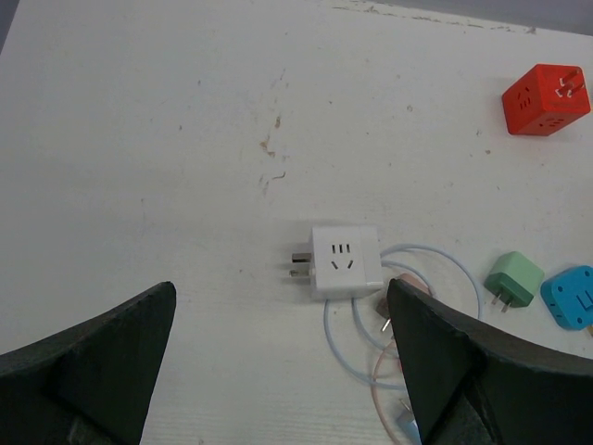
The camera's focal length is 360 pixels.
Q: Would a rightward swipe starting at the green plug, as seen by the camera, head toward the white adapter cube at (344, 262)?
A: no
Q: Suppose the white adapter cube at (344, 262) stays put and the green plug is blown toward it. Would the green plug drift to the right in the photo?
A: no
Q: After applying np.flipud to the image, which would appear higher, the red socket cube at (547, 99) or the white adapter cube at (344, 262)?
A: the white adapter cube
